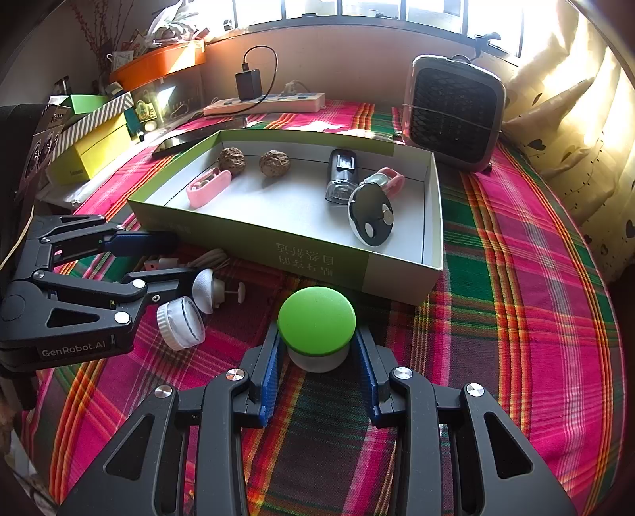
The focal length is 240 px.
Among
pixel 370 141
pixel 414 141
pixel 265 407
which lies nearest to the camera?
pixel 265 407

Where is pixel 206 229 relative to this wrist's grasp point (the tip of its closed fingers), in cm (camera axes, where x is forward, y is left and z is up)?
(1.8, 7.2, 6.1)

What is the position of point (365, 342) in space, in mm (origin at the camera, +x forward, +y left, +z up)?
(97, -21, -32)

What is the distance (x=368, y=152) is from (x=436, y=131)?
0.09m

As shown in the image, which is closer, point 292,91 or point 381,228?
point 381,228

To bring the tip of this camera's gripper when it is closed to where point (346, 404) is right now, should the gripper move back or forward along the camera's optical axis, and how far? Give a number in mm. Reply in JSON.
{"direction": "back", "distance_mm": 26}

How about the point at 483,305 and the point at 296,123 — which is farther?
the point at 296,123

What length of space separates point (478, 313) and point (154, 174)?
38.9cm

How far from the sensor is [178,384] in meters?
0.11

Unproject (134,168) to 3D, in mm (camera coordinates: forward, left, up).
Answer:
(296, 298, 161)

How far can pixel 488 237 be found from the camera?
0.17 meters

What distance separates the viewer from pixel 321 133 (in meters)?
0.22

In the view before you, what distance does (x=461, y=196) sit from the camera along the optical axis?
208mm

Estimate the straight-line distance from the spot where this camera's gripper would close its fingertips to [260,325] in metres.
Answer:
0.03

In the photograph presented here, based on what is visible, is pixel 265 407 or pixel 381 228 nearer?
pixel 265 407

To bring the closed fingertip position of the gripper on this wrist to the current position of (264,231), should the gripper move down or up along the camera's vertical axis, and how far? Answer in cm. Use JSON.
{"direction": "up", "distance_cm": 5.5}

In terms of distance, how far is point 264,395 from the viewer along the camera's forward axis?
0.07 m

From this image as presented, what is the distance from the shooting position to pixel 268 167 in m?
0.21

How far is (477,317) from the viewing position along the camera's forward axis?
0.13m

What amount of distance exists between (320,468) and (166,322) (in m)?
0.10

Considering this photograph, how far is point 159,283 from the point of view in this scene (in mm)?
117

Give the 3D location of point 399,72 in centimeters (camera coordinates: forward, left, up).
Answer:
(38.4, -18.1, 42.2)

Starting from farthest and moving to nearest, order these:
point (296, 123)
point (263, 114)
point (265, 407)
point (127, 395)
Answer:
1. point (263, 114)
2. point (296, 123)
3. point (127, 395)
4. point (265, 407)

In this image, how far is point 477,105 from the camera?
0.17 m

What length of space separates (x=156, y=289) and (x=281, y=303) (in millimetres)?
72

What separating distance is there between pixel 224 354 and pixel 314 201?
137 millimetres

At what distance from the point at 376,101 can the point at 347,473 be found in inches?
23.97
